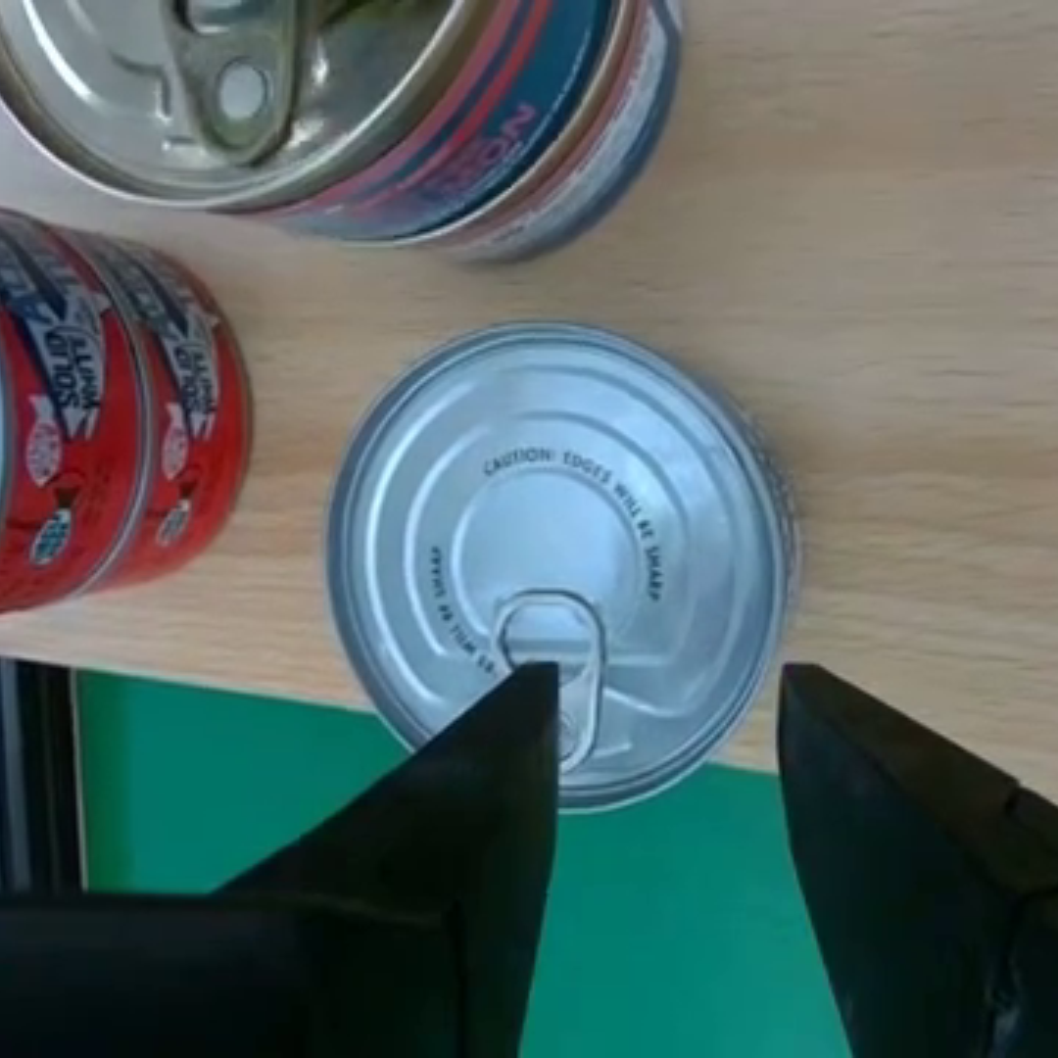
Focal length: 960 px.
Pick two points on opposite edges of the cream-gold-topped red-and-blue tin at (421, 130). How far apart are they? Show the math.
Real span ≈ 10.0 cm
Opposite edges: (22, 130), (659, 130)
Apparent span = 659 - 22 = 637 px
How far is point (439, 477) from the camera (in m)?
0.171
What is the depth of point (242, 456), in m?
0.216
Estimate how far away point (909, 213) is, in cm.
16.8
